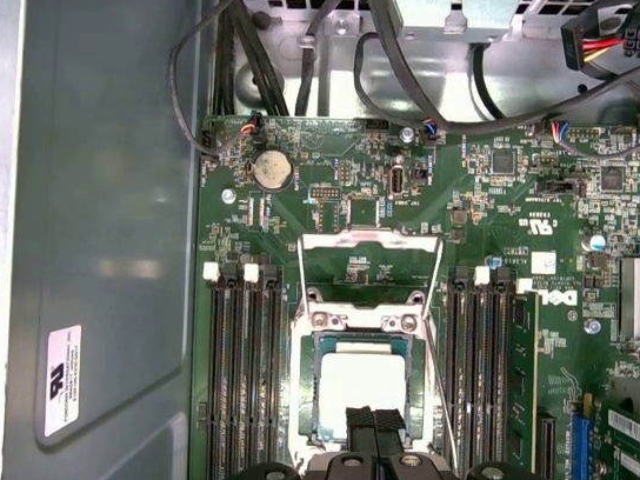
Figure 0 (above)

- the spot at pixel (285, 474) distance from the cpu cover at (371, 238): 152 millimeters
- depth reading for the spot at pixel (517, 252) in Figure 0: 242 millimeters
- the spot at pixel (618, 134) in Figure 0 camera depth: 240 millimeters
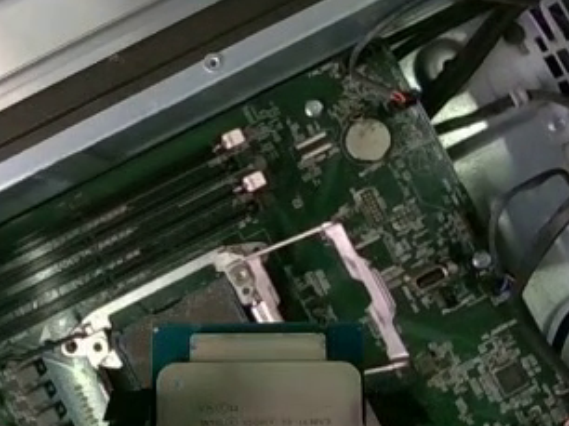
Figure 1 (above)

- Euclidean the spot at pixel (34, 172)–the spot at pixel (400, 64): 219 millimeters
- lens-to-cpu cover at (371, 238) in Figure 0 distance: 241 millimeters
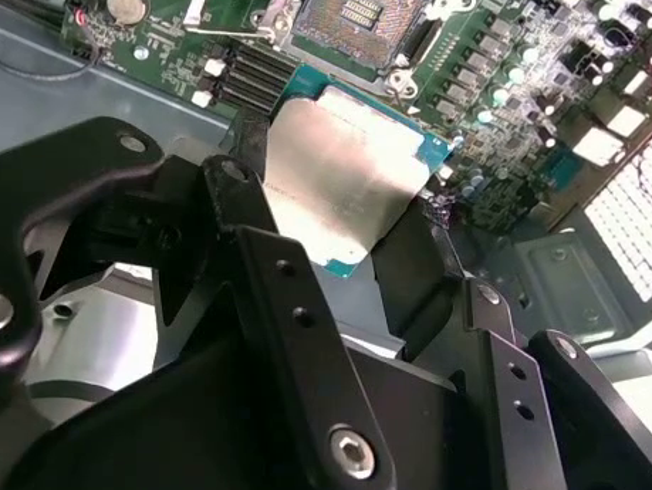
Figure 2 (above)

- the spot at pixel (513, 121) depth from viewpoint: 335 millimeters
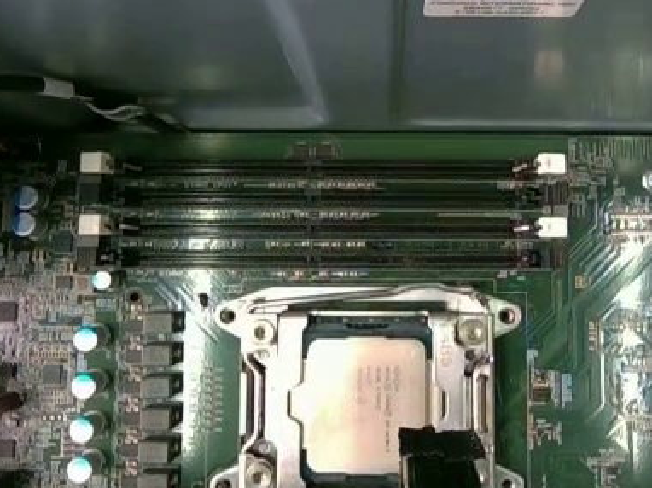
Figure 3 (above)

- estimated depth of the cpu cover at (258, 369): 228 millimeters
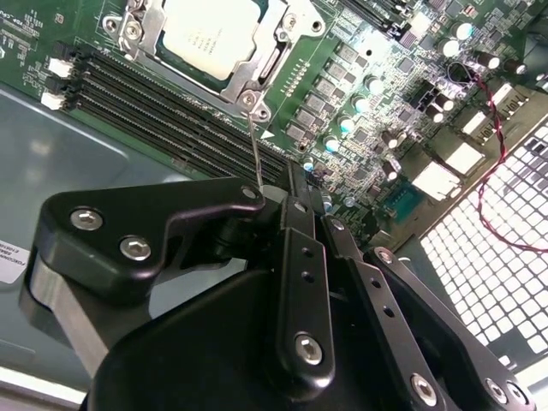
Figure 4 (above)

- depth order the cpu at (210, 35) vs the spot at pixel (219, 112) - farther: the spot at pixel (219, 112)
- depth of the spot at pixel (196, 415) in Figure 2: 69 millimeters
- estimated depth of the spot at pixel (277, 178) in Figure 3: 233 millimeters
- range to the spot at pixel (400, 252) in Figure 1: 340 millimeters
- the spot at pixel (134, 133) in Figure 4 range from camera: 210 millimeters
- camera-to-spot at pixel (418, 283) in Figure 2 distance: 134 millimeters
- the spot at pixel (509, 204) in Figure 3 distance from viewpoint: 222 millimeters
